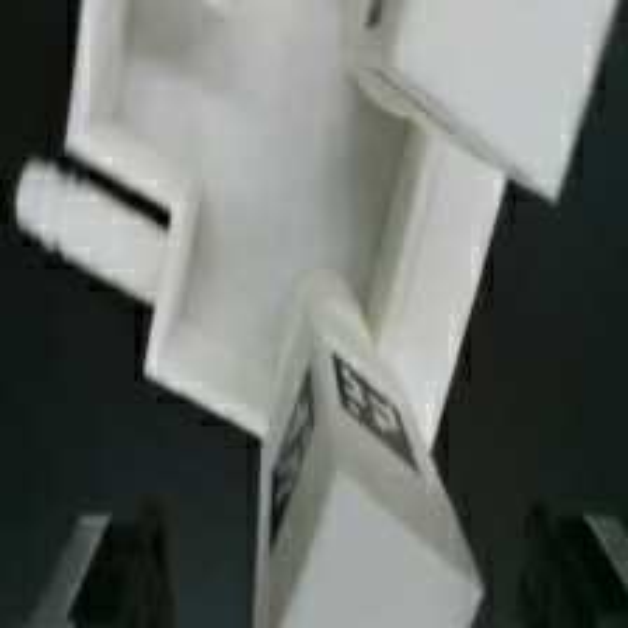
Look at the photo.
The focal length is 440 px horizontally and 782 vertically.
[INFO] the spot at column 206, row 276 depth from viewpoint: 6 in.
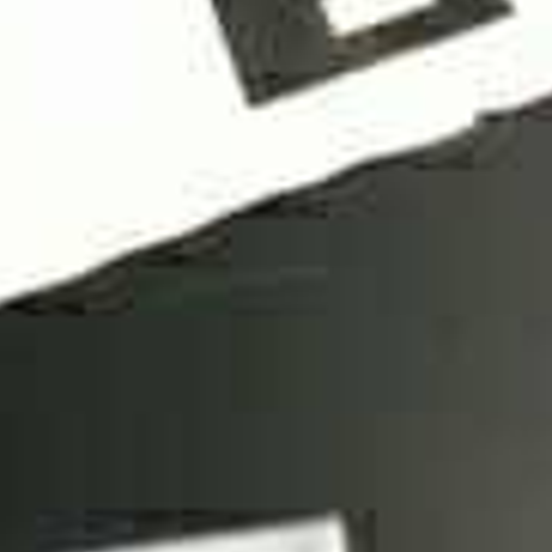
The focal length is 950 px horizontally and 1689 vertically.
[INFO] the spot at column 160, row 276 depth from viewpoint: 5 in.
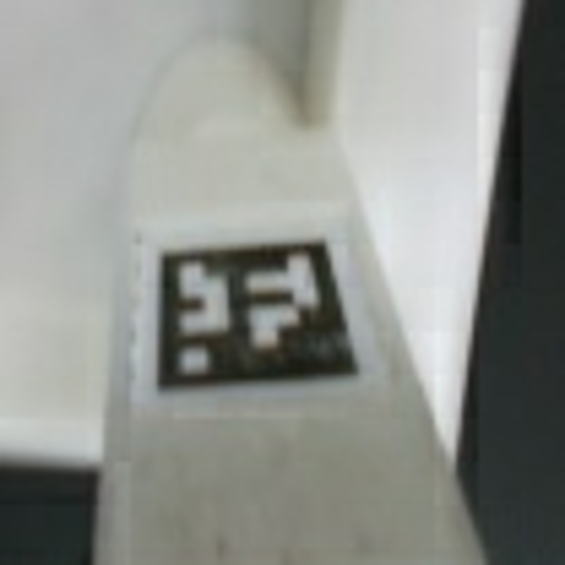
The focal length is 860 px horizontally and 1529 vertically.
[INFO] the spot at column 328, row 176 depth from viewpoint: 4 in.
